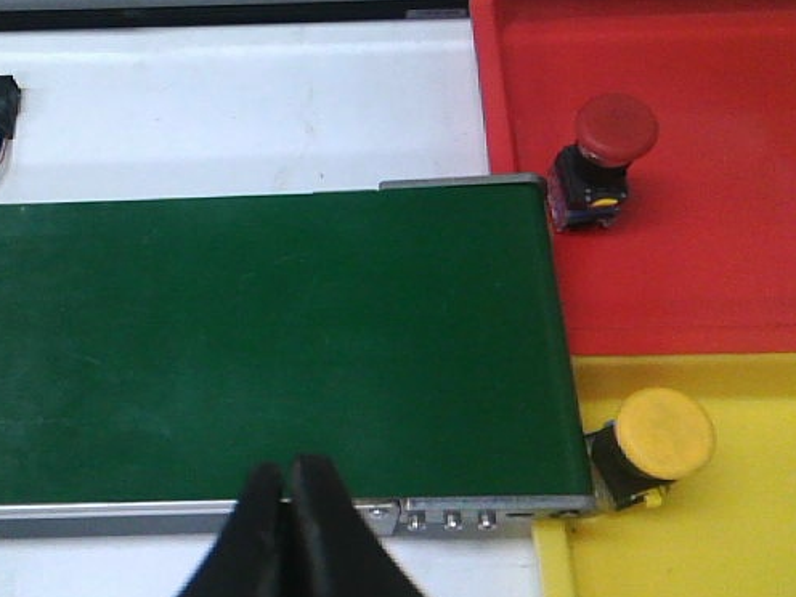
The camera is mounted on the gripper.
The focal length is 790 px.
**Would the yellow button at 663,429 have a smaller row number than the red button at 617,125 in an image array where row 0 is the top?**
no

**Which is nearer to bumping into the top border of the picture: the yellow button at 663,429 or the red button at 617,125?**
the red button

